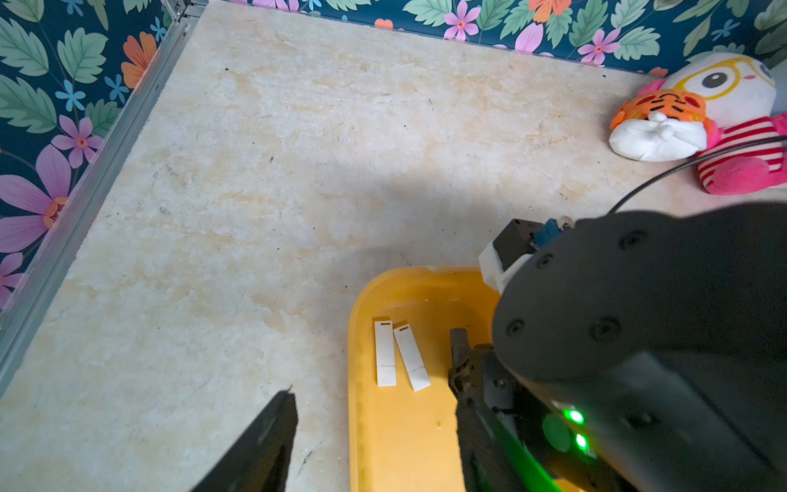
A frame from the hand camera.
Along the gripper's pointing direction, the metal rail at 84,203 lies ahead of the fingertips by 246 mm.
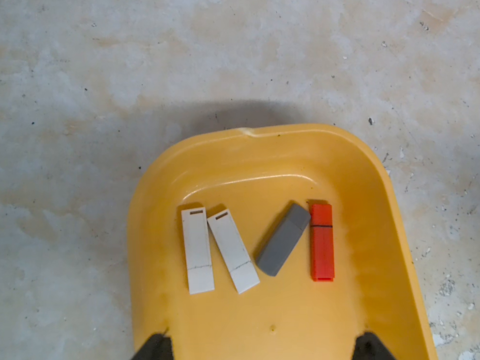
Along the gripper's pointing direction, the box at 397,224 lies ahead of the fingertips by 104 mm.
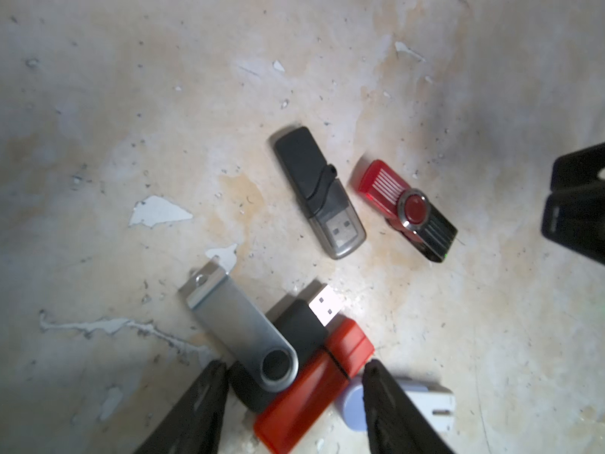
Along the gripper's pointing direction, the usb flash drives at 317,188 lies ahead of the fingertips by 40 mm.
